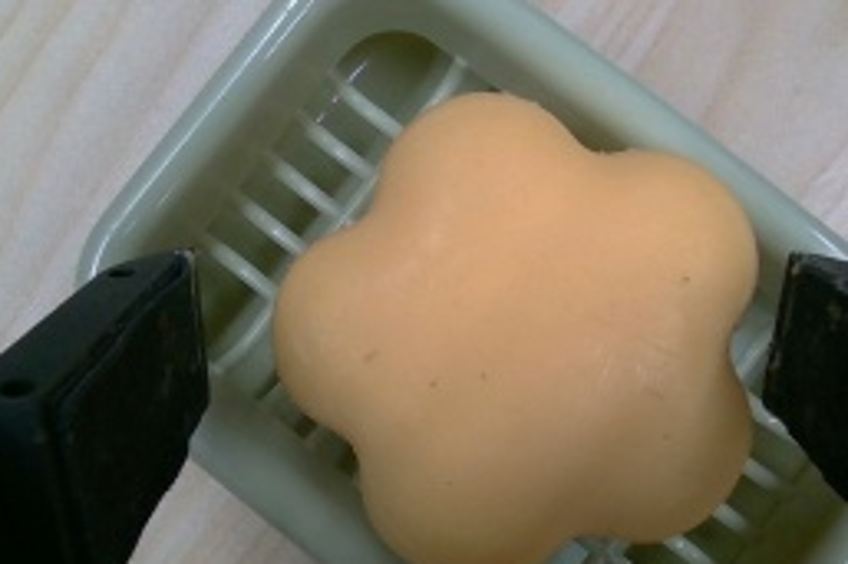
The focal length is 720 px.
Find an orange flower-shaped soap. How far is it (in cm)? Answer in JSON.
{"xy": [503, 321], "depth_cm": 8.1}
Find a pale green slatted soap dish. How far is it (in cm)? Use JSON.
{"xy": [394, 31], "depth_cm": 12.3}
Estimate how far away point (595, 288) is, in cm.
8.2
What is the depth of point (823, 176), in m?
0.138
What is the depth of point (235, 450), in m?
0.107
